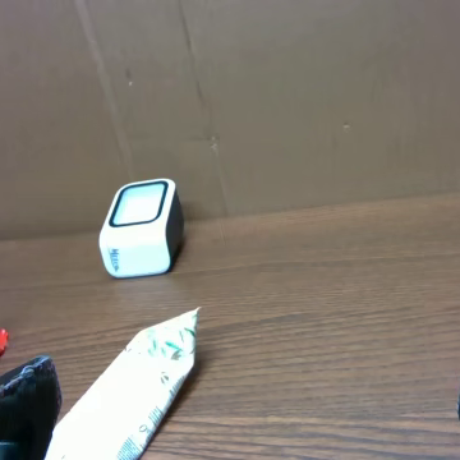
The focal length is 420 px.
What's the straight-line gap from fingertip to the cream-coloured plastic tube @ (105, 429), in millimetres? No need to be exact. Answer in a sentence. The distance from the fingertips to the cream-coloured plastic tube @ (105, 429) is 234 millimeters.
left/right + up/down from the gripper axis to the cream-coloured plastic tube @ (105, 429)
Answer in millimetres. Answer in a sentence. In the gripper's own frame, pointing the fingers straight at the cream-coloured plastic tube @ (105, 429) calls for a shift of 104 millimeters to the left and 169 millimeters down.
